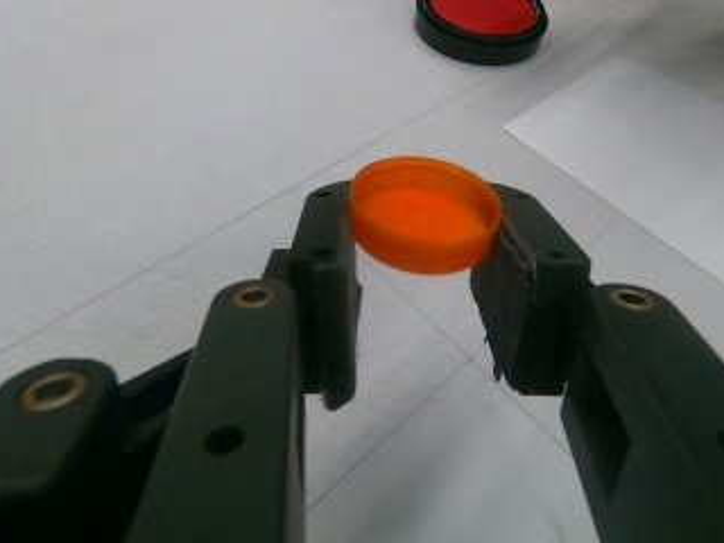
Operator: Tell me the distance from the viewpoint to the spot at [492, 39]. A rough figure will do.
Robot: Approx. 234 mm
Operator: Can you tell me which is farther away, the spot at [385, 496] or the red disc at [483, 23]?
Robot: The red disc at [483, 23]
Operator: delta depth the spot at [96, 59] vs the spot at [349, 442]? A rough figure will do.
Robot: Approx. 89 mm
